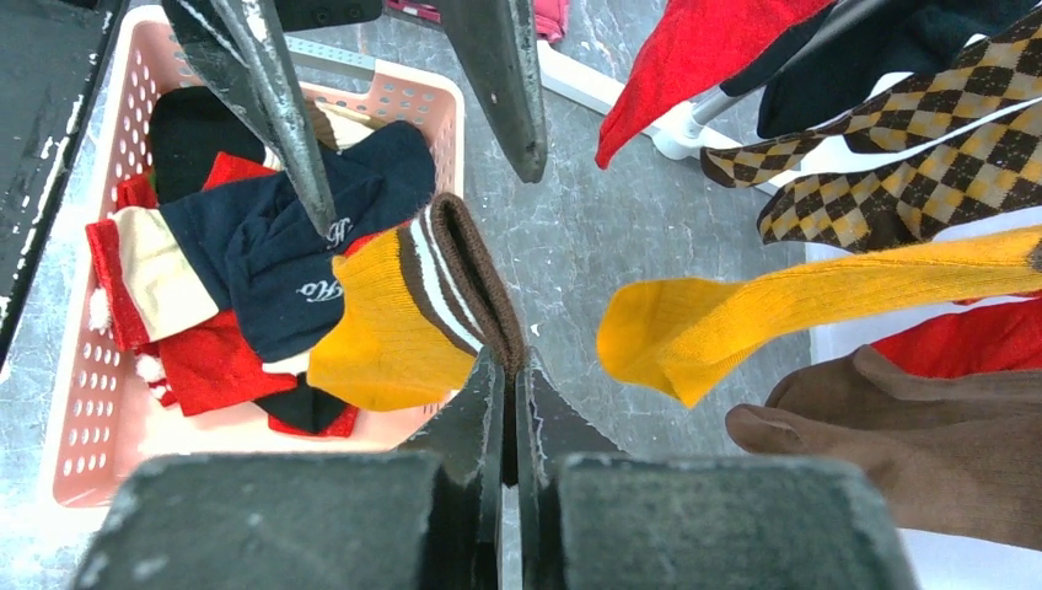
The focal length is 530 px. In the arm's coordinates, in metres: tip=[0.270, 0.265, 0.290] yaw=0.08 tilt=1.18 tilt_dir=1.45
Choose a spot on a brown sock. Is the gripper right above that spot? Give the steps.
Brown sock: pixel (852, 392)
Going straight down, the gripper lands at: (356, 401)
Gap right in the picture ≈ 0.323 m
Gap up in the picture ≈ 0.005 m
Picture right, in the arm's axes = (cos(yaw), sin(yaw)) = (cos(0.08), sin(0.08)) = (0.997, 0.080)
Picture up, in the arm's axes = (-sin(yaw), cos(yaw)) = (-0.080, 0.997)
Move = gap right * picture right + gap up * picture up = 0.323 * (0.997, 0.080) + 0.005 * (-0.080, 0.997) = (0.322, 0.031) m
Target = tip + move = (0.270, 0.265) + (0.322, 0.031) = (0.592, 0.296) m
Distance to move = sqrt(0.322^2 + 0.031^2) = 0.323 m
Lined up (within 0.02 m)? 0.323 >= 0.02, so no
